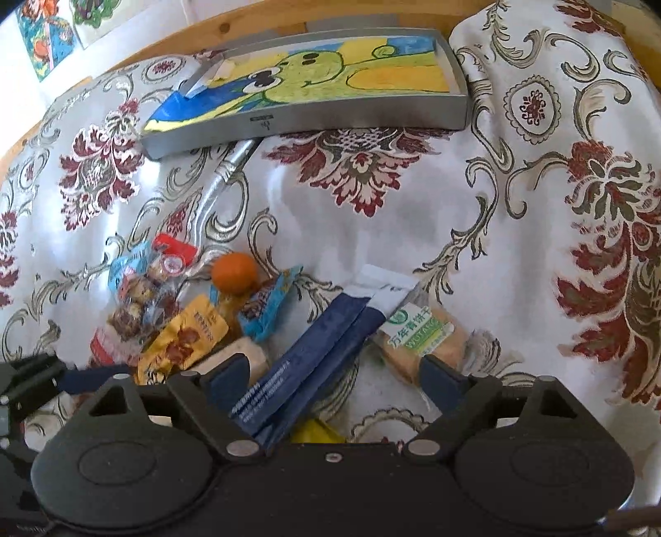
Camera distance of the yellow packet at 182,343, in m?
0.22 meters

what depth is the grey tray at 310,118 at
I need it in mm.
249 millimeters

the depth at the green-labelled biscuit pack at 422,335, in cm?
17 centimeters

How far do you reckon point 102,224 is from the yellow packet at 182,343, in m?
0.21 meters

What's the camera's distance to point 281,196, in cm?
25 centimeters

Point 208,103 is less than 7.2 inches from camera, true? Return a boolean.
False

